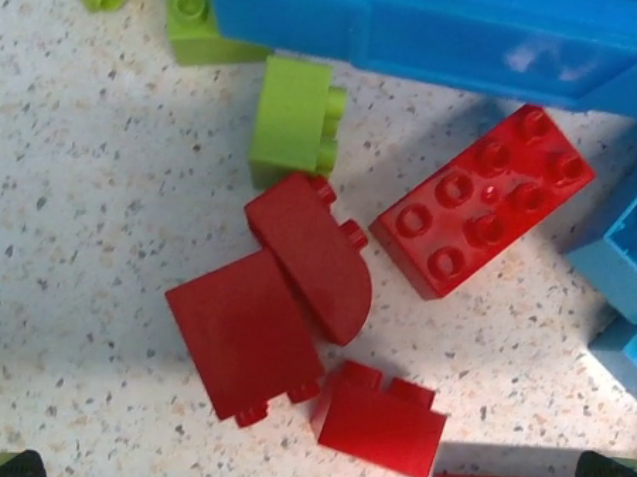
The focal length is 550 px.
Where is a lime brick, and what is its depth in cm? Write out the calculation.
Position in the image: (300, 109)
Opposite edges: (290, 171), (309, 62)
Apparent span = sqrt((309 - 290)**2 + (171 - 62)**2) = 111 px
Actual span ~ 3.2 cm
Depth = focal length * actual span / apparent span = 550 * 3.2 / 111 = 15.9 cm
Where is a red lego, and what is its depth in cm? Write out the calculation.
Position in the image: (442, 232)
Opposite edges: (451, 161), (513, 241)
Apparent span = sqrt((513 - 451)**2 + (241 - 161)**2) = 101 px
Actual span ~ 3.1 cm
Depth = focal length * actual span / apparent span = 550 * 3.1 / 101 = 16.9 cm
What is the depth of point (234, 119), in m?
0.19
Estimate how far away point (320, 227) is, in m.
0.15
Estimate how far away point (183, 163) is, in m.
0.18
